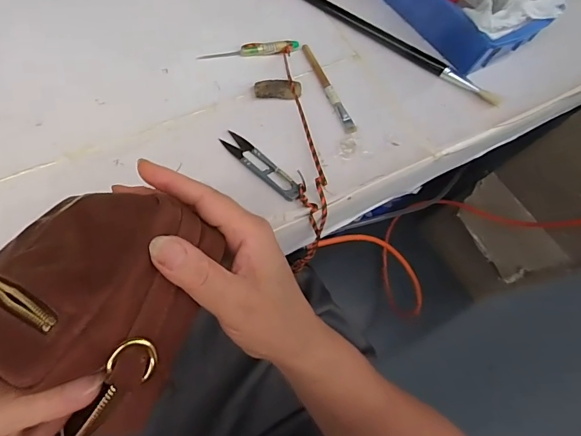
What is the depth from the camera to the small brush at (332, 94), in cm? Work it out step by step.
Opposite edges: (303, 44), (353, 133)
True size across the line of sight ≈ 11.7 cm
Size in pixels = sqrt((353 - 303)^2 + (133 - 44)^2) = 102 px
Focal length ≈ 410 px
Distance from the camera = focal length * true size / size in pixels = 410 * 11.7 / 102 = 47.0 cm
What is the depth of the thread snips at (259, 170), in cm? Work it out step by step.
Opposite edges: (227, 132), (300, 194)
True size across the line of sight ≈ 9.7 cm
Size in pixels = sqrt((300 - 227)^2 + (194 - 132)^2) = 96 px
Distance from the camera = focal length * true size / size in pixels = 410 * 9.7 / 96 = 41.4 cm
